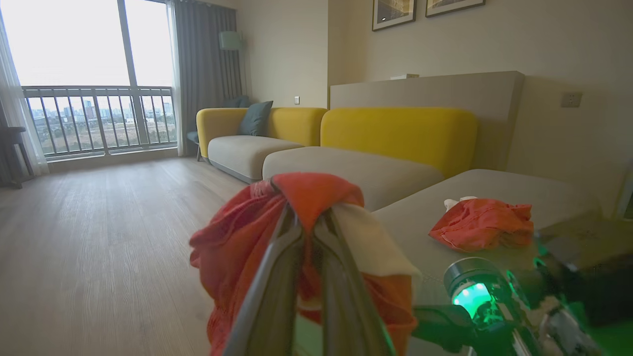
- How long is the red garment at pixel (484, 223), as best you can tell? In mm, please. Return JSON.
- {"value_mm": 226}
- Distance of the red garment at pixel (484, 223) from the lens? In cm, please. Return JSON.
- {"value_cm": 50.5}
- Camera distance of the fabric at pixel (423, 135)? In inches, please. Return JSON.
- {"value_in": 56.2}
